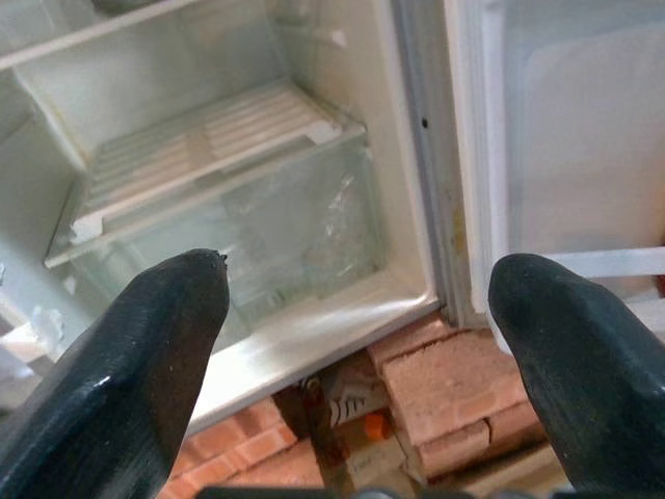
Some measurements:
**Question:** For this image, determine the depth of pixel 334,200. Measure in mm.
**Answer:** 534 mm.

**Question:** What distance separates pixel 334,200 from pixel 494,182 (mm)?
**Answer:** 251 mm.

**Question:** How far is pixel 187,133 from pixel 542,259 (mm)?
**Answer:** 541 mm.

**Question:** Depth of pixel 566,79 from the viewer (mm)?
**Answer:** 291 mm.

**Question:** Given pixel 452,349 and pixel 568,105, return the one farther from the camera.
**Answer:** Pixel 452,349.

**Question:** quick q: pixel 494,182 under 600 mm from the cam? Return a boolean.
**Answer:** True

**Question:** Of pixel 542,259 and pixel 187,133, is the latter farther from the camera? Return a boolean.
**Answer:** True

